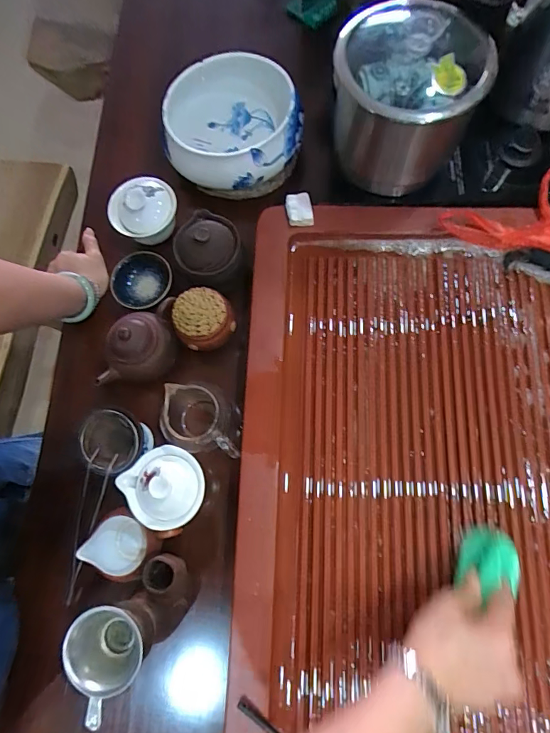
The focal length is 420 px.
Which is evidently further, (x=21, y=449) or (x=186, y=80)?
(x=21, y=449)

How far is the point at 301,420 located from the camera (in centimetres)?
49.8

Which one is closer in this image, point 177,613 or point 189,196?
point 177,613

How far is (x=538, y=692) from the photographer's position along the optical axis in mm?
420

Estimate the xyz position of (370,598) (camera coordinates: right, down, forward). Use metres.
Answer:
(0.104, 0.253, 0.460)

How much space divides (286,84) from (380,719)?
71.2cm

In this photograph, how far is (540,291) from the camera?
534 millimetres

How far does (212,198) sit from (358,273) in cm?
25.6

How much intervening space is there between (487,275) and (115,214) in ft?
1.628

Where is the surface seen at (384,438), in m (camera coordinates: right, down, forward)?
(0.128, 0.085, 0.495)

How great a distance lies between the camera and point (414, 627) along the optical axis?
0.373m

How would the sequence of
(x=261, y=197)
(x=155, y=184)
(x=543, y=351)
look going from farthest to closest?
(x=261, y=197), (x=155, y=184), (x=543, y=351)

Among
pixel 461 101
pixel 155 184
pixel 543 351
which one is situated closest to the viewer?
pixel 461 101

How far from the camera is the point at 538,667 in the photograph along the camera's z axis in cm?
42.8

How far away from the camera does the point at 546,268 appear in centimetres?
53.1

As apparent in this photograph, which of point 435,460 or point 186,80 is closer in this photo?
point 435,460

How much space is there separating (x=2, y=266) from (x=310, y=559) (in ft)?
1.483

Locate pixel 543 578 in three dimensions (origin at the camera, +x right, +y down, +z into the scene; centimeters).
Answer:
(28.7, 22.6, 45.1)

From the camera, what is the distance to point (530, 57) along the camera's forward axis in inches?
22.62

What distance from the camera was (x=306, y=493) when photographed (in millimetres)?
480

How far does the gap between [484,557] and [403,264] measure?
14.02 inches

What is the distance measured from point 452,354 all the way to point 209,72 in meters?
0.512

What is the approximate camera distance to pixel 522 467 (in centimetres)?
48.2
